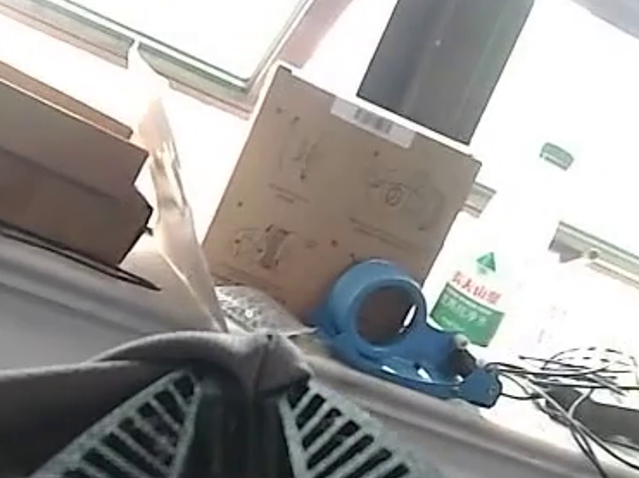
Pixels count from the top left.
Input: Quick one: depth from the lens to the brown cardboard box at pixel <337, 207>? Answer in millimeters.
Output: roughly 788 mm
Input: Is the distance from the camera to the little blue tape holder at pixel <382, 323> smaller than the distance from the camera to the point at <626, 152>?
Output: yes
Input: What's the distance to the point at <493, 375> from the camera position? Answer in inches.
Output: roughly 30.6 in
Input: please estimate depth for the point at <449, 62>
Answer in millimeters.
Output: roughly 838 mm
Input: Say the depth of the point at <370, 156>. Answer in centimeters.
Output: roughly 78.1 cm
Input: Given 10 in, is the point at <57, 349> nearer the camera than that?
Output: no
